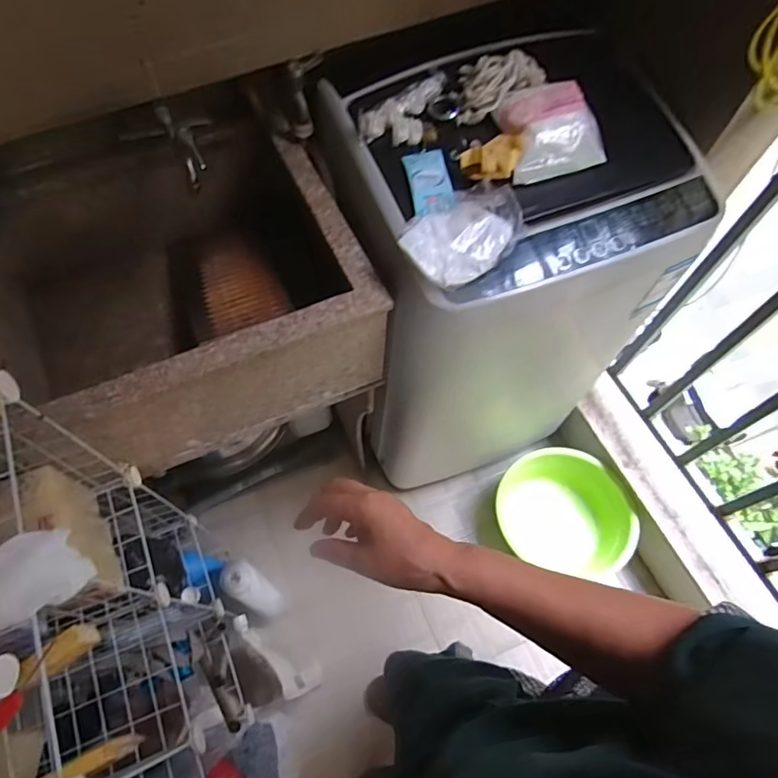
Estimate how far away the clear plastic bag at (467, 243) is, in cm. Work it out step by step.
Opposite edges: (414, 265), (519, 205)
Real size ≈ 16.4 cm
Size in the image = √((519 − 414)² + (265 − 205)²) = 121 px
Focal length ≈ 490 px
Distance = focal length × real size / size in the image = 490 × 16.4 / 121 = 66.4 cm
